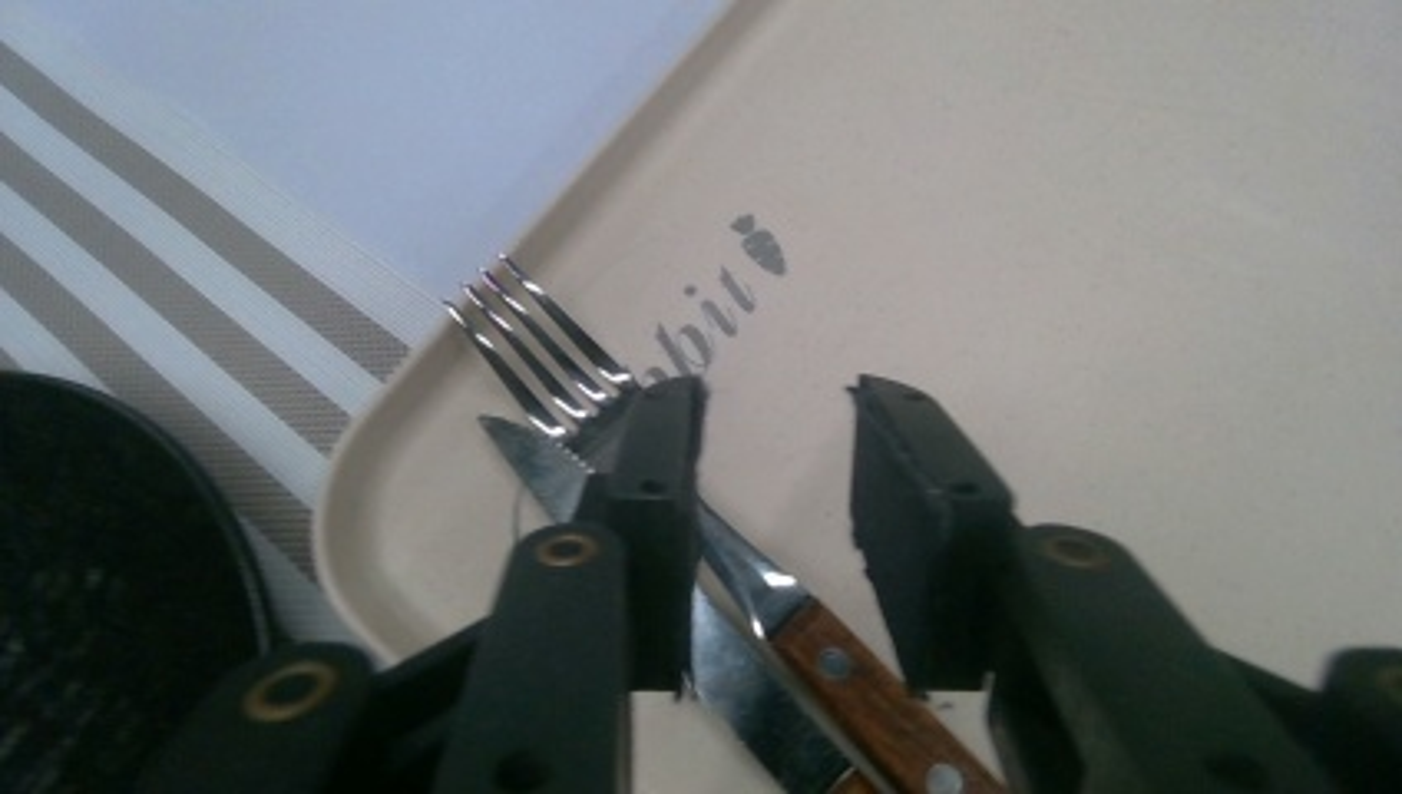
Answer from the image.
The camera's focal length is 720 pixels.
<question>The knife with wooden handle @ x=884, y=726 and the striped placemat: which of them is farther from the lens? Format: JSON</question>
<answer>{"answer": "striped placemat"}</answer>
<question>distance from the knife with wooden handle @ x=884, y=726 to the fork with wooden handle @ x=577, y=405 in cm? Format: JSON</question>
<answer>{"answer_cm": 9.6}</answer>
